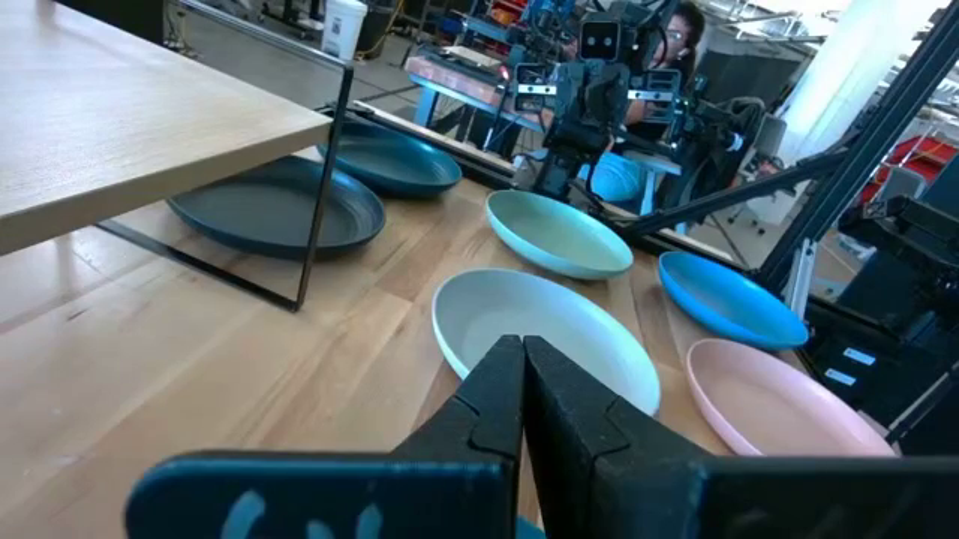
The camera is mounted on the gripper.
How far to go forward till I'm level with the round dark plate @ x=250, y=210, in cm? Reply in plain English.
It's 34.4 centimeters.
How far does the hand need to go straight ahead to be even with the off-white plate @ x=495, y=304, in cm? Reply in plain English.
Still 32.1 centimeters.
The round dark plate @ x=250, y=210 sideways from the fingers: how far, in cm? Reply in plain English.
My estimate is 22.7 centimeters to the left.
